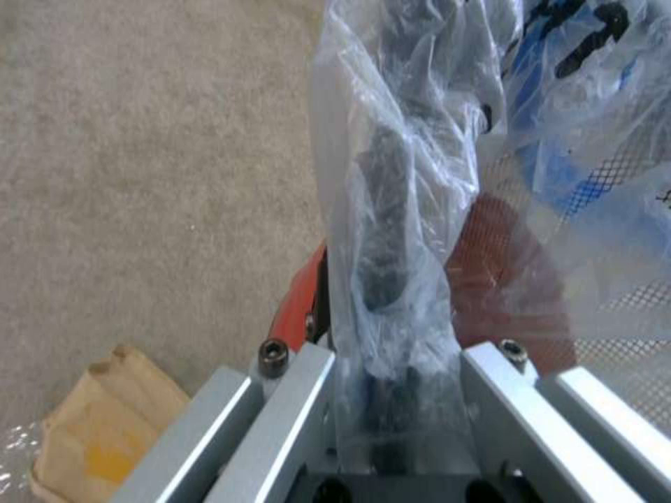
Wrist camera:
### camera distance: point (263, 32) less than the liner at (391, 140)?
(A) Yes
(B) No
(B) No

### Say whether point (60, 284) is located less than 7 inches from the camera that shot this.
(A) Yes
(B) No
(B) No

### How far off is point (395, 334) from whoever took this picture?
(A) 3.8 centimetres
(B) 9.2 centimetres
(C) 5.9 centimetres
(B) 9.2 centimetres

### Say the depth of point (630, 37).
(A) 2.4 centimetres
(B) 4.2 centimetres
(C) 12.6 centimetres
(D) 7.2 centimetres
(C) 12.6 centimetres

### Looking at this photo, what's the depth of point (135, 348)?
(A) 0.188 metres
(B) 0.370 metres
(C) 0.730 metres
(B) 0.370 metres

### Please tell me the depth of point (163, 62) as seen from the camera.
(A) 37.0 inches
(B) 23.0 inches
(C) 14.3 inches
(B) 23.0 inches

